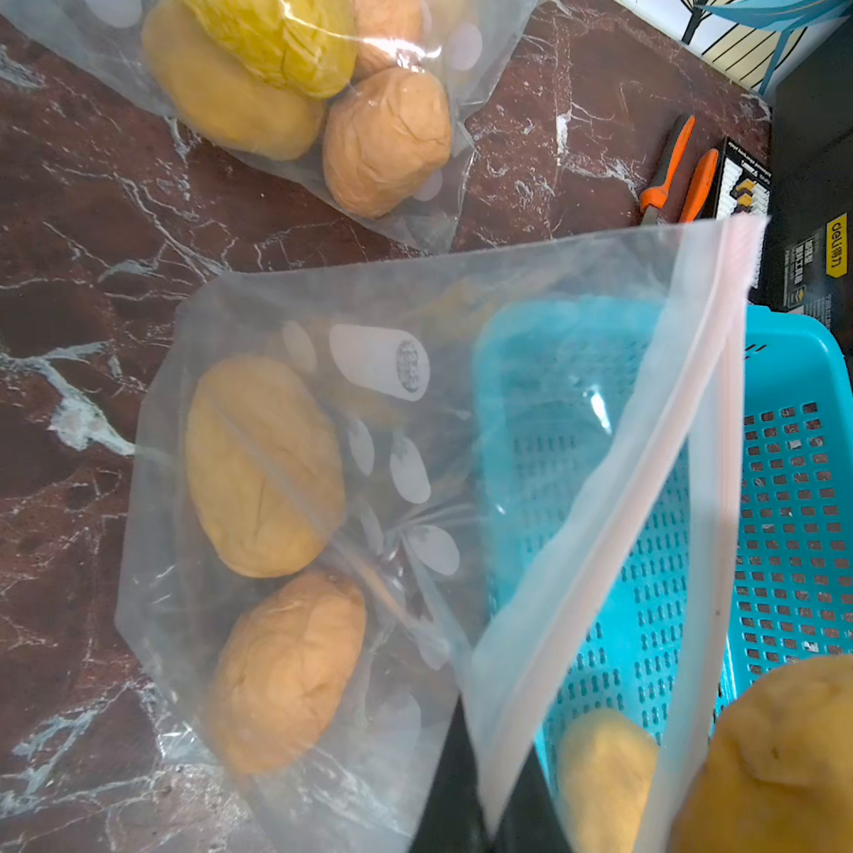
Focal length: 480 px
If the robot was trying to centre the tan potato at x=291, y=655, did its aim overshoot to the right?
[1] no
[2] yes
[2]
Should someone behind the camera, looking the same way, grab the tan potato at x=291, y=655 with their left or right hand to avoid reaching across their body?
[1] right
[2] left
[2]
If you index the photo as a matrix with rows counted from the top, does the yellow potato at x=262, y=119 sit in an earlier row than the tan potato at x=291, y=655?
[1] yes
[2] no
[1]
